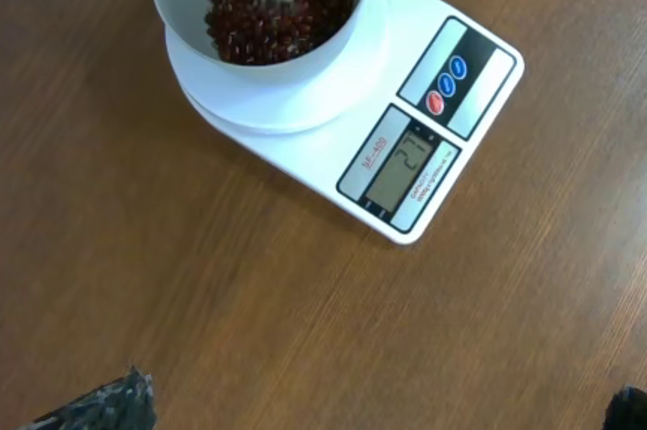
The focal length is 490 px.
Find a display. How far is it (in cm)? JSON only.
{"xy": [413, 150], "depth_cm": 31.4}
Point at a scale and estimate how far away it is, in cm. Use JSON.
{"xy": [371, 130], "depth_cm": 31.3}
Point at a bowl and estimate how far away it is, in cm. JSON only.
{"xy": [174, 6], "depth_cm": 27.1}
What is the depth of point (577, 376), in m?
0.31
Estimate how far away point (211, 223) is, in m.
0.33
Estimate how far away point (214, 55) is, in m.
0.29
